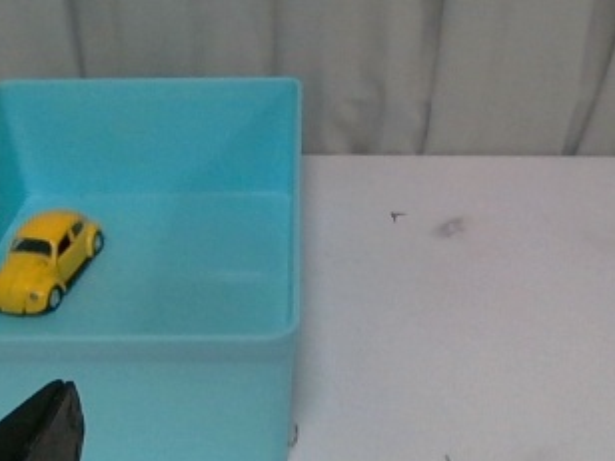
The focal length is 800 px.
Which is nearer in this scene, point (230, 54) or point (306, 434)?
point (306, 434)

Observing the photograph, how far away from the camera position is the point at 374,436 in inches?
17.19

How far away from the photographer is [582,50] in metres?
0.624

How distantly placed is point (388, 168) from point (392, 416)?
0.968ft

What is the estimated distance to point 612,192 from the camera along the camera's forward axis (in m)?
0.687

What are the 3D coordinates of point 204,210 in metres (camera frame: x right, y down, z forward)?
(-0.081, -0.016, 0.630)

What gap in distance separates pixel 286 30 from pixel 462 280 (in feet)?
0.769

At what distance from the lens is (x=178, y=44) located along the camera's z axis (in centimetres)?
62.5

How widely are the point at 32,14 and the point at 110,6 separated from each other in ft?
0.192

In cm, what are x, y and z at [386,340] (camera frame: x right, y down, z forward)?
(5.0, 6.9, 50.6)

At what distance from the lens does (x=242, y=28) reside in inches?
24.39

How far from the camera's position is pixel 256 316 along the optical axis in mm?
518

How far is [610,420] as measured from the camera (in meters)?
0.448

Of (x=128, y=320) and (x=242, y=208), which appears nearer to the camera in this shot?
(x=128, y=320)

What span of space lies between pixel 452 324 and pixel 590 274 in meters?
0.126

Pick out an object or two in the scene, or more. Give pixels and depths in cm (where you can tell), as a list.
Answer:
- toy (42, 262): 51.6 cm
- bin (180, 400)

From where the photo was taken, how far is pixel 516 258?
592 millimetres
